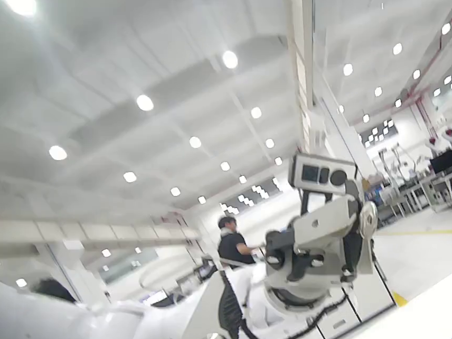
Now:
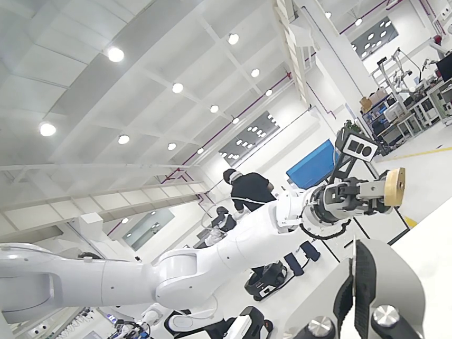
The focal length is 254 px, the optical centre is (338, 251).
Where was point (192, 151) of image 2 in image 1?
[194, 198]
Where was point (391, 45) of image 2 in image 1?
[391, 140]
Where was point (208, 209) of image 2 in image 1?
[194, 256]
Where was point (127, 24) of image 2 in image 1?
[162, 80]
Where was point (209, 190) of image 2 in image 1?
[201, 238]
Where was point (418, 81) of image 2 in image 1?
[412, 172]
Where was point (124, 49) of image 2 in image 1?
[154, 100]
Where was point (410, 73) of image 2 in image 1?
[405, 164]
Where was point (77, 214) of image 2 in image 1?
[59, 238]
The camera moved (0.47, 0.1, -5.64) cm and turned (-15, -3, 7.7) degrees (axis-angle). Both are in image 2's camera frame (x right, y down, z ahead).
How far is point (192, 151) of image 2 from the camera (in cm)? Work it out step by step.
In image 1: (194, 198)
Lens distortion: small
With the camera's turn undone = (194, 198) rotated by (15, 3, -7.7) degrees = (189, 147)
Shift in y = 147 - 151 = -4 px, too small to triangulate
Depth ≈ 641.4 cm
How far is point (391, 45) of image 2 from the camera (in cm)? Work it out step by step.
In image 1: (391, 140)
Lens distortion: too large to triangulate
Depth ≈ 589.8 cm
